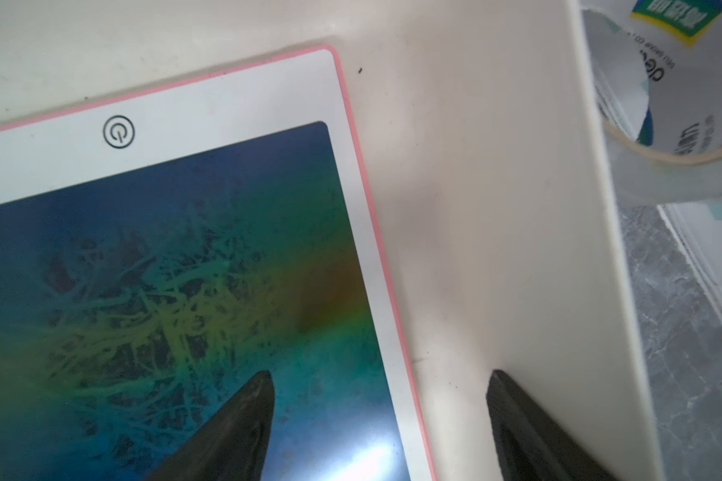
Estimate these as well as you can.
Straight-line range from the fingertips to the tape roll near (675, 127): 15.7 cm.
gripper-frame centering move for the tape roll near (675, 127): 12.4 cm to the right, 7.5 cm up.
